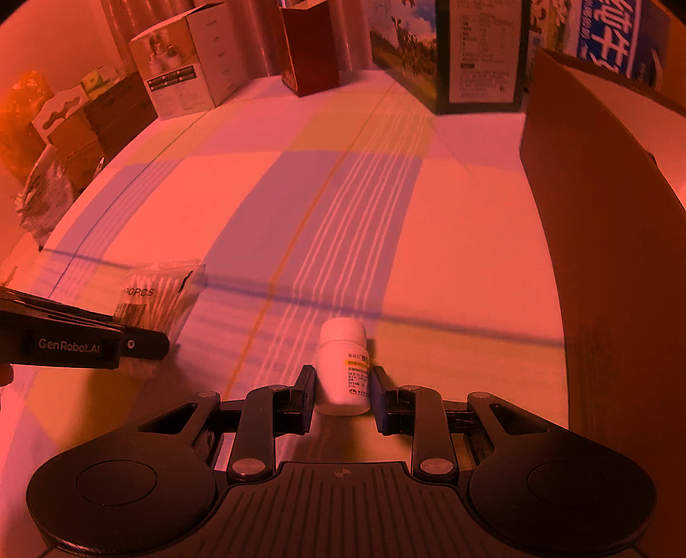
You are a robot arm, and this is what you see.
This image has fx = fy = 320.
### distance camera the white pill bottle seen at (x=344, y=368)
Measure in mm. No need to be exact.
134 millimeters.

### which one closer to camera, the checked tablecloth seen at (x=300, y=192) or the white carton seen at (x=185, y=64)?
The checked tablecloth.

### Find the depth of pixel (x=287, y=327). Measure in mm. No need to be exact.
198 millimeters.

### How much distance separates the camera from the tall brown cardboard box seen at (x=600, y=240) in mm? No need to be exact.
123 millimeters.

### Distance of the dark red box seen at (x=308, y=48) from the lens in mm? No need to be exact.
340 millimeters.

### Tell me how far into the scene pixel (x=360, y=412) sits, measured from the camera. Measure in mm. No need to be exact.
132 millimeters.

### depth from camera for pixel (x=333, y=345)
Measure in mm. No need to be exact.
143 millimeters.

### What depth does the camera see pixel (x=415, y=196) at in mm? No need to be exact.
247 millimeters.

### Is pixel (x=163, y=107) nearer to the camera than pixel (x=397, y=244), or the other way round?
Pixel (x=397, y=244).

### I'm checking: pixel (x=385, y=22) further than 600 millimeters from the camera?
No.

